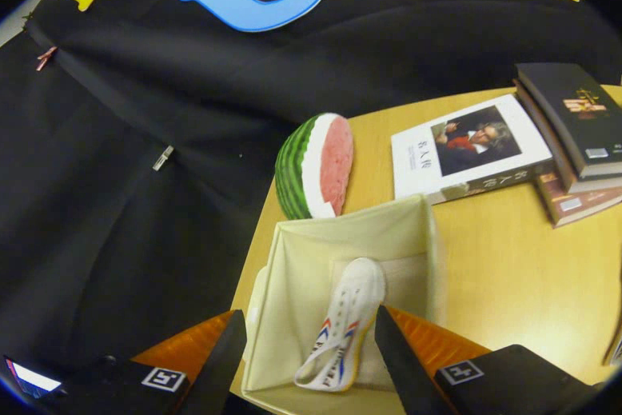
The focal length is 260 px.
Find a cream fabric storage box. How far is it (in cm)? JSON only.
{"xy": [303, 247], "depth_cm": 37.6}
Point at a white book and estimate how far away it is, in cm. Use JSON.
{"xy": [471, 151], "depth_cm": 35.3}
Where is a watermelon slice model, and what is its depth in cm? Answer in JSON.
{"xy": [315, 167], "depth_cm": 46.1}
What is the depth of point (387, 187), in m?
0.498
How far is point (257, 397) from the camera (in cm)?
22.7
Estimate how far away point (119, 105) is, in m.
0.669
